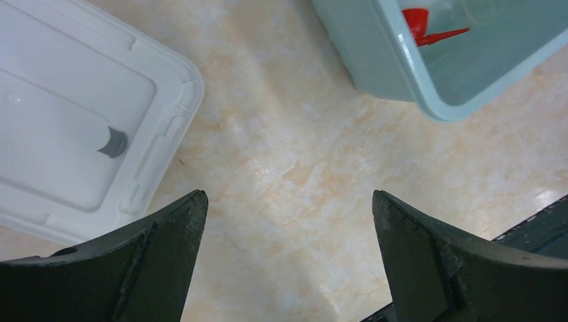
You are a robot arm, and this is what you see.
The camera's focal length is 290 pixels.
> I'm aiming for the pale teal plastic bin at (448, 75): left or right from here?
right
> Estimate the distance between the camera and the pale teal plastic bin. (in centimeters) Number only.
27.0
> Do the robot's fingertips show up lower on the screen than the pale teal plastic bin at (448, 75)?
yes
